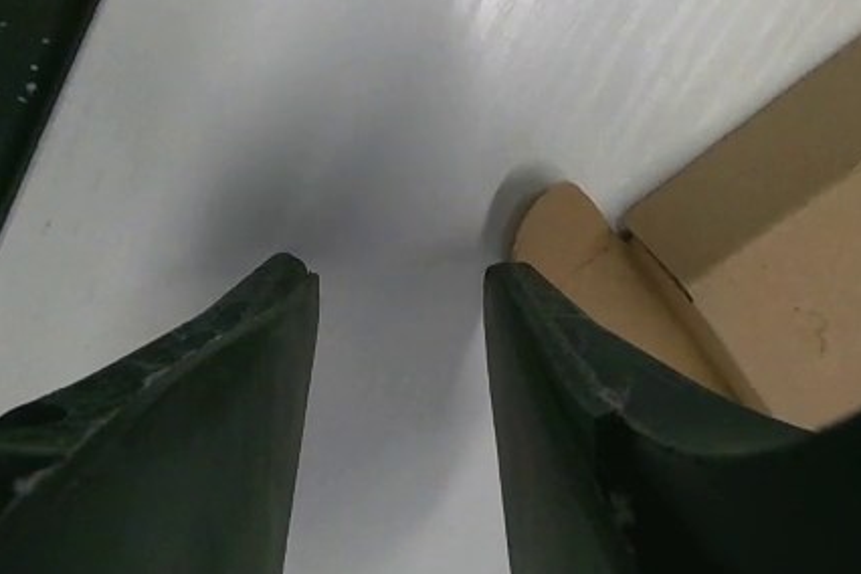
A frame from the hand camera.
[request] How long is a straight line from the fingertips to the box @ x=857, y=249 in millimetres? Roughly is fine. Format: JSON
[reply] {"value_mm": 79}
